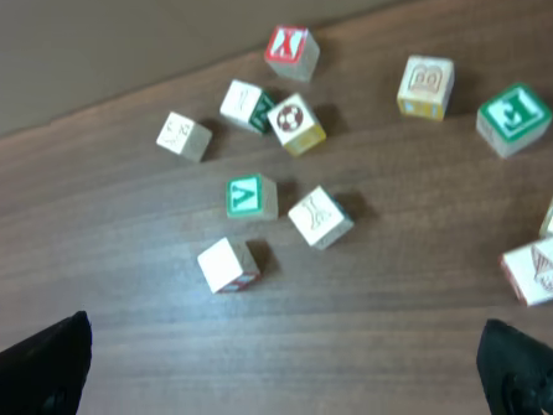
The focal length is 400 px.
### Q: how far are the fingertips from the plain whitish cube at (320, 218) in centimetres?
18.0 cm.

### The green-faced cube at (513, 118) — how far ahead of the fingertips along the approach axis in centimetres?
16.4 cm.

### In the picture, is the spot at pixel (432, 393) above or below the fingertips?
Below.

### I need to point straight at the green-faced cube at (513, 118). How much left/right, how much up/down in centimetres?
13.5 cm right; 1.2 cm up.

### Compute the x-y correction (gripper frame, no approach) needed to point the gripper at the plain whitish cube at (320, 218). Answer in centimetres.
2.3 cm right; 5.9 cm down.

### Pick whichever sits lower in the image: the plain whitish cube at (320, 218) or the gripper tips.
The gripper tips.

